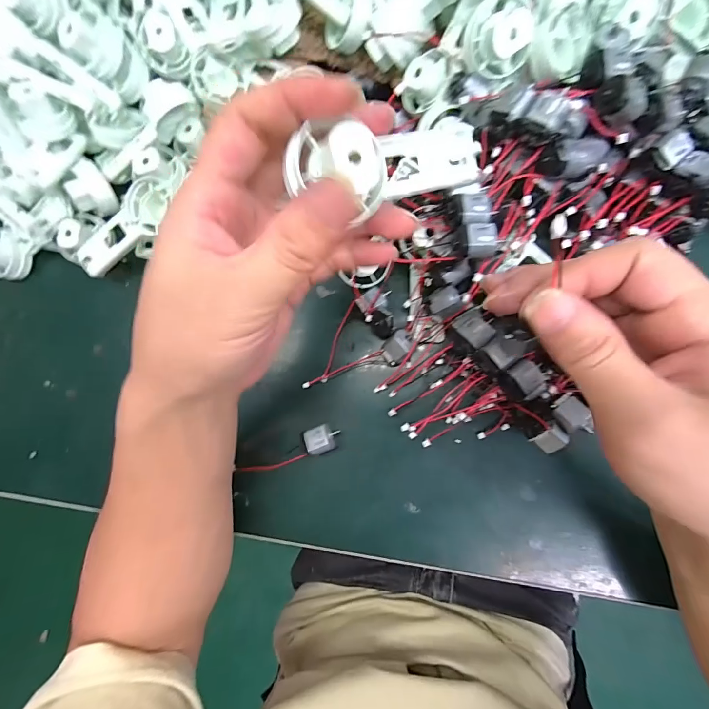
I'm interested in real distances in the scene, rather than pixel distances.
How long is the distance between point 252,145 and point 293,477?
0.229 metres

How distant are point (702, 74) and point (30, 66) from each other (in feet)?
1.447

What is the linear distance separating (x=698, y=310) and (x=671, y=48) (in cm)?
23.1

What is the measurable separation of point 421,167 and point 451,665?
15.13 inches

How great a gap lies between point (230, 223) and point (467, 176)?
11.4 cm

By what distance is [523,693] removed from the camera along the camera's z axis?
1.042ft

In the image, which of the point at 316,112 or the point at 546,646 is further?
the point at 546,646

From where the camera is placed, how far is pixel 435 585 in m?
0.370

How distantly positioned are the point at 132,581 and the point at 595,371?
26.3 centimetres

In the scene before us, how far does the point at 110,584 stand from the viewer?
8.49 inches

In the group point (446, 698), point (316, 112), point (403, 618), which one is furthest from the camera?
point (403, 618)

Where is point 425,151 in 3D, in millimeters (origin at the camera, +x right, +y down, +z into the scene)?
(34, -96, 174)

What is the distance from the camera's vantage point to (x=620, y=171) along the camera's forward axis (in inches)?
9.39

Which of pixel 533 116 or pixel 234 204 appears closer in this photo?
pixel 234 204

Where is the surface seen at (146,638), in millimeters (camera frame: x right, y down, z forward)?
(-130, 177, 228)

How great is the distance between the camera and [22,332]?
0.321 metres

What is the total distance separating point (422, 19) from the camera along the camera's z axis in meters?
0.235

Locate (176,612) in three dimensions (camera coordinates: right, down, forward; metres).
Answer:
(-0.113, 0.163, 0.232)

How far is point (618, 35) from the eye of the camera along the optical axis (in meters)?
0.205

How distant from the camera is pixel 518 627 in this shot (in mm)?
374

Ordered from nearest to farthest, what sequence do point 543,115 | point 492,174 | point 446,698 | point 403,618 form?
point 543,115, point 492,174, point 446,698, point 403,618

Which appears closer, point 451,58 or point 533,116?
point 533,116

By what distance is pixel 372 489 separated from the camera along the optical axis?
0.919 feet
